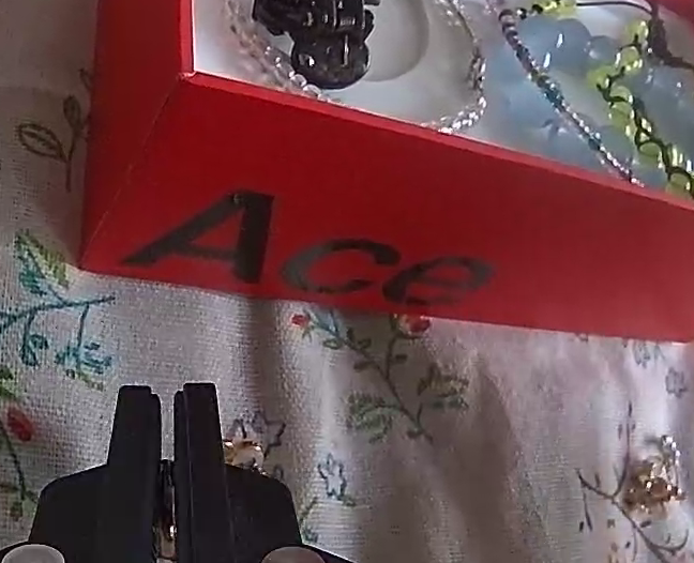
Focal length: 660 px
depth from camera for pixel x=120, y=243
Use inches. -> Approx. 5.1 inches.
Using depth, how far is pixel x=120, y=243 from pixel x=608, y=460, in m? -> Approx. 0.128 metres.
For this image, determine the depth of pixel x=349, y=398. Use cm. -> Approx. 16.1 centimetres.
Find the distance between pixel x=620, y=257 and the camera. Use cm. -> Approx. 15.9 centimetres.
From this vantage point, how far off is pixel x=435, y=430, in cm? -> Approx. 16.5 centimetres.
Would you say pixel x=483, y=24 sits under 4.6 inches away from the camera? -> No.
